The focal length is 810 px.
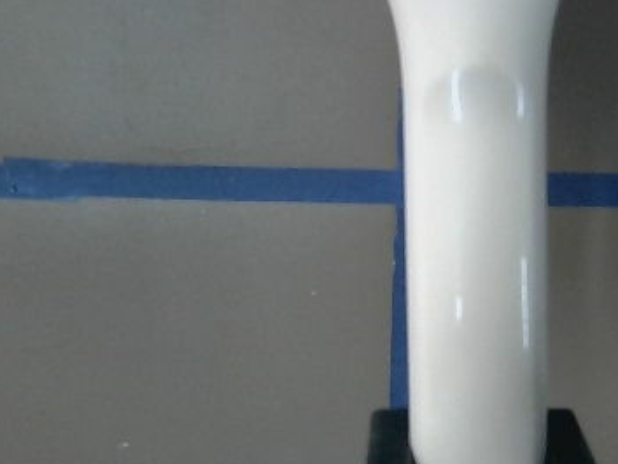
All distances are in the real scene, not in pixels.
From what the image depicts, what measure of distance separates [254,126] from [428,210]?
0.275 ft

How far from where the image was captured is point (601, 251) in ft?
0.68

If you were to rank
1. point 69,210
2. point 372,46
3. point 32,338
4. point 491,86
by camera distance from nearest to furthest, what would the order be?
1. point 491,86
2. point 372,46
3. point 69,210
4. point 32,338

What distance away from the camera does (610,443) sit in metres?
0.24

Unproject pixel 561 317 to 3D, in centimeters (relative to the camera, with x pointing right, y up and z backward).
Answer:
(6.9, -2.4, -21.8)

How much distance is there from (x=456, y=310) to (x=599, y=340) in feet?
0.37

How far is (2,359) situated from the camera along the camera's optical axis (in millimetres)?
243

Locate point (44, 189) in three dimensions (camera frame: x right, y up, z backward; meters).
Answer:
(-0.066, 0.011, -0.214)

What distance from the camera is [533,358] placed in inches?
4.95

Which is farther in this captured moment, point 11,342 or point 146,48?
point 11,342

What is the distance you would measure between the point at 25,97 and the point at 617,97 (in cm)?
14.1

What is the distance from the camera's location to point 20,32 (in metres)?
0.19

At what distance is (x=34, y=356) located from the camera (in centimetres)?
24.1

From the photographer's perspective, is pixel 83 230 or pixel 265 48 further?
pixel 83 230

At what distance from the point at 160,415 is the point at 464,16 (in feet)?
0.56

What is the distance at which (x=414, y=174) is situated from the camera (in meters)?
0.13

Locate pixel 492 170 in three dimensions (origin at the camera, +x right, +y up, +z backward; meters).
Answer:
(0.027, 0.009, -0.119)

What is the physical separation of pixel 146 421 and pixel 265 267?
0.214 feet

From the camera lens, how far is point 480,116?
0.12 metres

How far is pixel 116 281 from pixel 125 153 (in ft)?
0.12

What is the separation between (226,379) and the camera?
0.24 m

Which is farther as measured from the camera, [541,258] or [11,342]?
[11,342]

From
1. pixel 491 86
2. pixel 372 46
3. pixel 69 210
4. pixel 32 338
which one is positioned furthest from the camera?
pixel 32 338
